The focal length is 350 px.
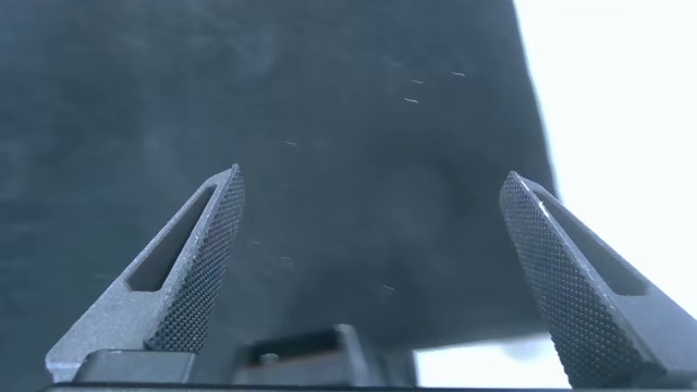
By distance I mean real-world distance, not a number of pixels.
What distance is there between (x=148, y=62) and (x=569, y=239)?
12.80 inches

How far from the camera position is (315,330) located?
0.266 m

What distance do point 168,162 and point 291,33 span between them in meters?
0.154

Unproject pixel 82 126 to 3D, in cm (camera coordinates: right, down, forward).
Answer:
(-20.9, -5.8, 27.7)

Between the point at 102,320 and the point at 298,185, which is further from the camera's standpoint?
the point at 298,185

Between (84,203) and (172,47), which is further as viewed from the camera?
(172,47)

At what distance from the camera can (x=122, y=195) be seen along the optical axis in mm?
270

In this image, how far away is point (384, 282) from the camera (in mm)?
278

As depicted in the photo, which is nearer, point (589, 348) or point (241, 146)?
point (589, 348)

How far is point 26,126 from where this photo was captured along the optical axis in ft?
0.894

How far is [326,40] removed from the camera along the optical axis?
315 mm

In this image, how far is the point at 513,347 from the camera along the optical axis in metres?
0.276

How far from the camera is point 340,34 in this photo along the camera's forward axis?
1.044 ft

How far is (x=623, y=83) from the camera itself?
0.336 metres

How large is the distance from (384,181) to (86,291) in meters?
0.239

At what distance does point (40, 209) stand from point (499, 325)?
14.24 inches

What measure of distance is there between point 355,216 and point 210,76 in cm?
16.8

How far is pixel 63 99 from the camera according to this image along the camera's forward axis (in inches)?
11.01

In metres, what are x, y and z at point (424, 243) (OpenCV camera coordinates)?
(0.063, 0.035, 0.287)

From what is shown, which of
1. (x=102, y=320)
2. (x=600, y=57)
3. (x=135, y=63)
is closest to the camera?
(x=102, y=320)

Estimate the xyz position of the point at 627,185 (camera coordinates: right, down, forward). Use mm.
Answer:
(251, -12, 312)

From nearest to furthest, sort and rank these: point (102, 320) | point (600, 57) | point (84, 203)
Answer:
point (102, 320), point (84, 203), point (600, 57)

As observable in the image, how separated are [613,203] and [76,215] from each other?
439 mm
